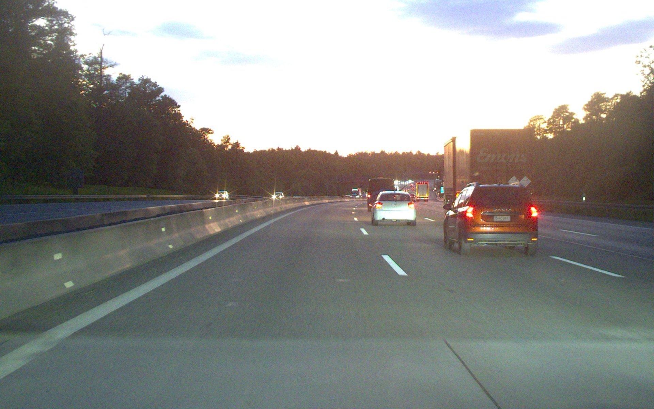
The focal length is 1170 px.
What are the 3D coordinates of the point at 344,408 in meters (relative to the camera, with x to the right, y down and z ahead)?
(0.14, 1.46, 8.25)

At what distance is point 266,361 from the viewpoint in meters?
10.5

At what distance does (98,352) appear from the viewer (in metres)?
10.9

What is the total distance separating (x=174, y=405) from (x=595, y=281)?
13.0 meters

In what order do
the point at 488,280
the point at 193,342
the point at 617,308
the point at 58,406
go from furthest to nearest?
1. the point at 488,280
2. the point at 617,308
3. the point at 193,342
4. the point at 58,406

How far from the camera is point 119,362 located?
10355 millimetres

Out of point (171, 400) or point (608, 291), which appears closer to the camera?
point (171, 400)

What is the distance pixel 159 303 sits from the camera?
15584mm

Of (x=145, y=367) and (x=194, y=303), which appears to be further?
(x=194, y=303)

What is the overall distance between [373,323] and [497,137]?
33356mm

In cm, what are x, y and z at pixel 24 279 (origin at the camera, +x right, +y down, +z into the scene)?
(-368, 96, 1427)

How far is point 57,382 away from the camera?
9.23 meters

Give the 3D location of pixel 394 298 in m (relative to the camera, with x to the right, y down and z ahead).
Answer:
(1.00, 1.39, 16.68)

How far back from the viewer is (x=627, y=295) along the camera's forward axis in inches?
690

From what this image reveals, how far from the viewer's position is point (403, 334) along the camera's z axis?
1242 cm

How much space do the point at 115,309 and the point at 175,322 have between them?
169 cm

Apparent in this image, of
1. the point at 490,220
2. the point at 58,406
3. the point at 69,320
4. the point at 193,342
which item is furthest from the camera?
the point at 490,220

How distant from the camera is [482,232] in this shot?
977 inches

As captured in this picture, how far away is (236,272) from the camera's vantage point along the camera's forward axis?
845 inches

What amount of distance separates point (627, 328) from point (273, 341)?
4227mm

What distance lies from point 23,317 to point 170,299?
3064mm

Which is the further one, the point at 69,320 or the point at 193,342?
the point at 69,320

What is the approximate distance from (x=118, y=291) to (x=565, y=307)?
21.5 ft
